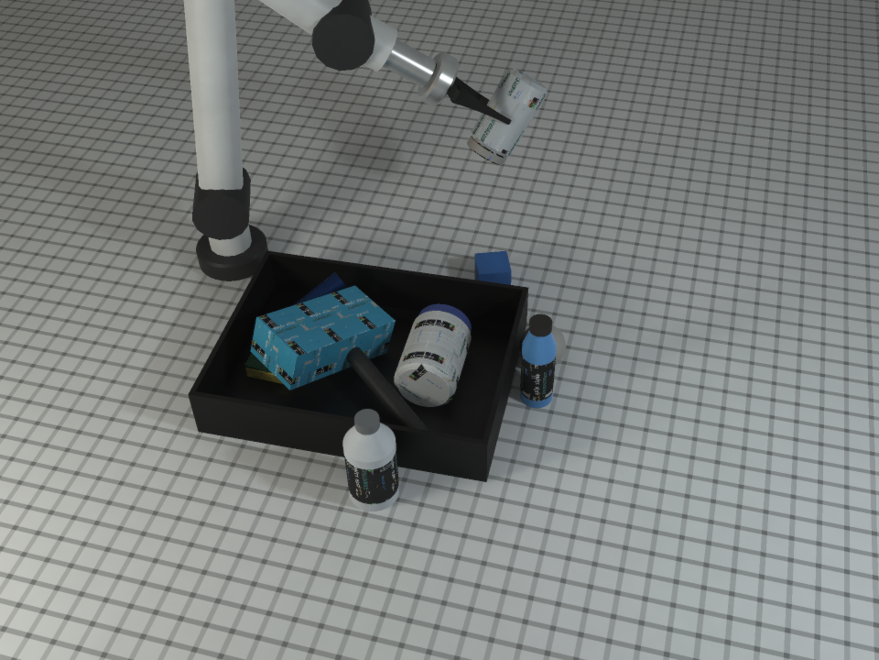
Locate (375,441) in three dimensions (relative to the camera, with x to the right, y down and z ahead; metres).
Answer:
(-0.076, 0.133, 1.262)

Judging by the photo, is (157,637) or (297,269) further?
(297,269)

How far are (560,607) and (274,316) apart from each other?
1.773 ft

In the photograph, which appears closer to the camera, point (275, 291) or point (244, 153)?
point (275, 291)

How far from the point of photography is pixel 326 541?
4.269 ft

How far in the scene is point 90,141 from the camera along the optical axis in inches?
76.56

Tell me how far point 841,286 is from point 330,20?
86.2cm

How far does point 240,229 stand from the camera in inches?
62.78

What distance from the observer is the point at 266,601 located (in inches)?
48.89

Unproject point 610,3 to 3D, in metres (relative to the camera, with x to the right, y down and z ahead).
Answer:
(0.371, -0.709, 2.288)

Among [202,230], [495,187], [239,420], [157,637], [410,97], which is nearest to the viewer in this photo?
[157,637]

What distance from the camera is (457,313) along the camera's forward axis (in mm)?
1476

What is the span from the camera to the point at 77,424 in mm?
1447

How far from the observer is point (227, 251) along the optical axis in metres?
1.64

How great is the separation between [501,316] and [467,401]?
16.4cm

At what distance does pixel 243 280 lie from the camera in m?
1.66

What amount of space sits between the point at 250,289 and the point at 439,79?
404 mm
